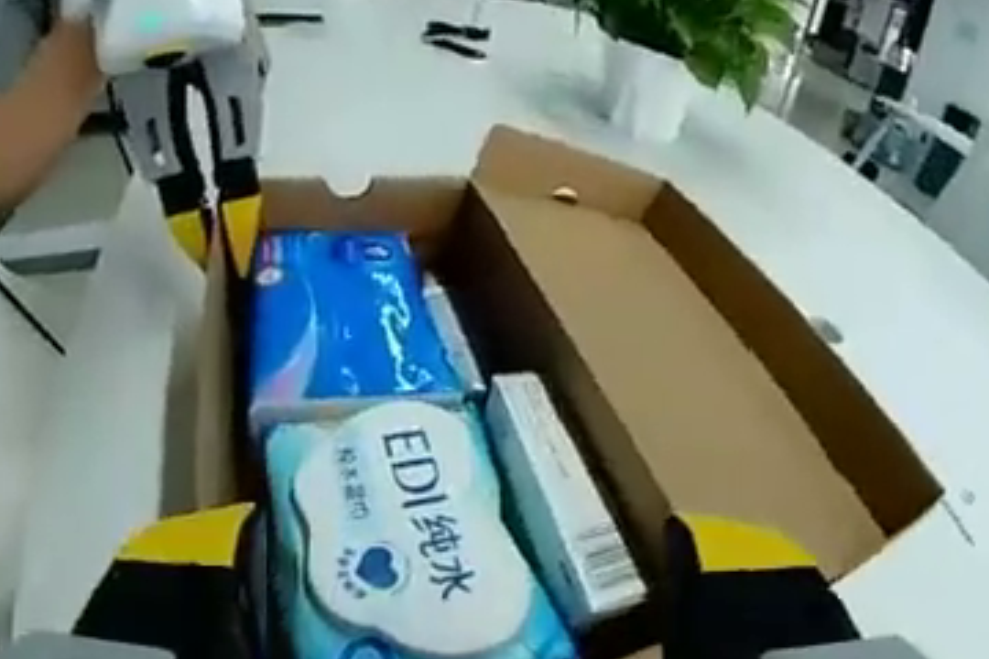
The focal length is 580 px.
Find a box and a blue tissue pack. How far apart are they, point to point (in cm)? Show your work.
Box: pixel (701, 396), depth ≈ 25.7 cm
Blue tissue pack: pixel (347, 336), depth ≈ 27.7 cm
Offset across the image ≈ 17.5 cm
Depth offset = 27.7 - 25.7 = 2.0 cm
Distance = sqrt(offset across the image^2 + depth offset^2) = sqrt(17.5^2 + 2.0^2) = 17.6 cm
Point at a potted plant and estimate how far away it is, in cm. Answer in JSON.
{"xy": [688, 6], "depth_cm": 65.4}
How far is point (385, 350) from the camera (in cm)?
27.6
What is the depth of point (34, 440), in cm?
24.6
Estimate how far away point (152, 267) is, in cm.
38.2
